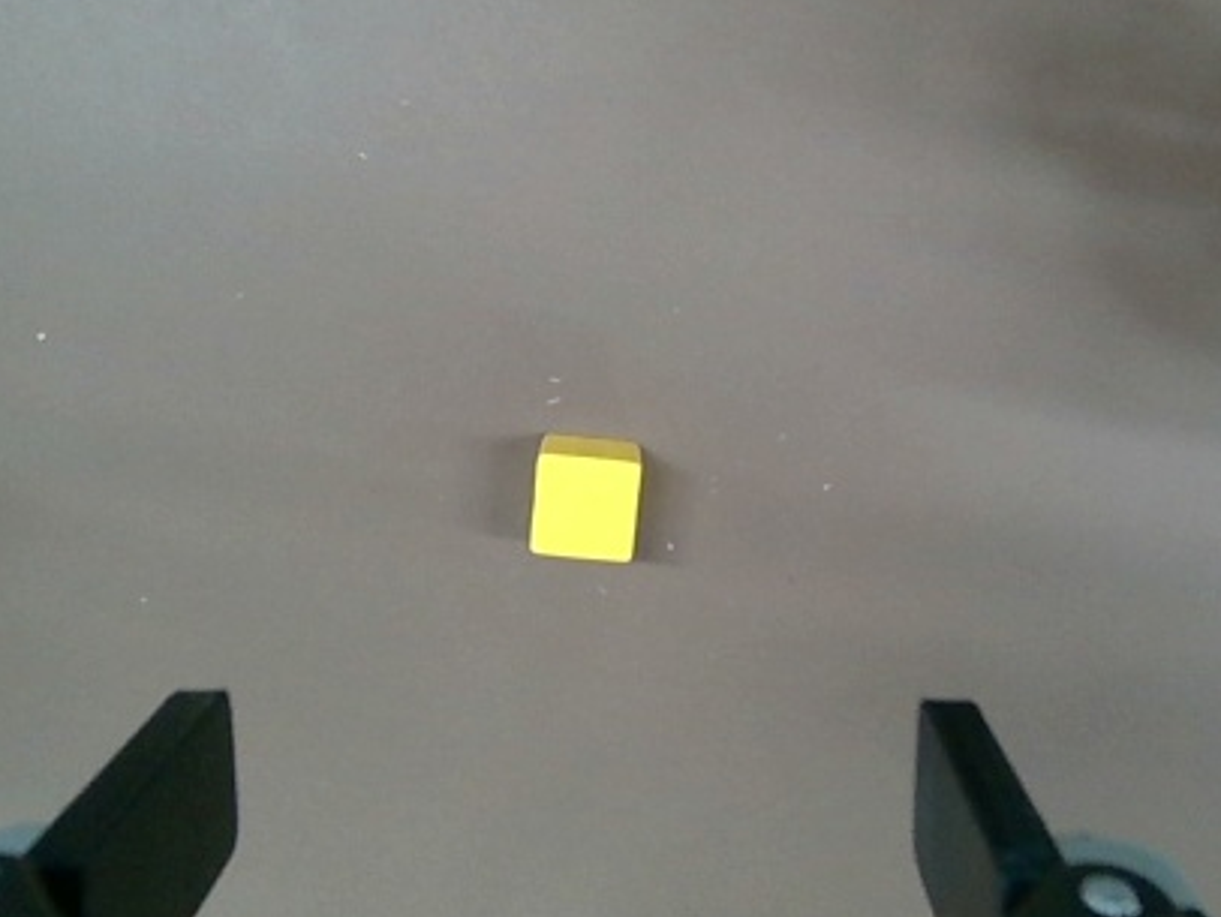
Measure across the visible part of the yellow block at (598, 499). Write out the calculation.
True size ~ 4.7 cm
Edges: (537, 494), (636, 503)
Apparent size = sqrt((636 - 537)**2 + (503 - 494)**2) = 99 px
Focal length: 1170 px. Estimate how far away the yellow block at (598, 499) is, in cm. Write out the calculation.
Distance = focal length * true size / apparent size = 1170 * 4.7 / 99 = 55.5 cm
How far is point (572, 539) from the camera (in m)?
0.56
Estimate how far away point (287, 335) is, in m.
0.59
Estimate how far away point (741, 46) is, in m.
0.58
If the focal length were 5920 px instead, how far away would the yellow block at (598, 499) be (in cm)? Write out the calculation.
Distance = focal length * true size / apparent size = 5920 * 4.7 / 99 = 281.1 cm
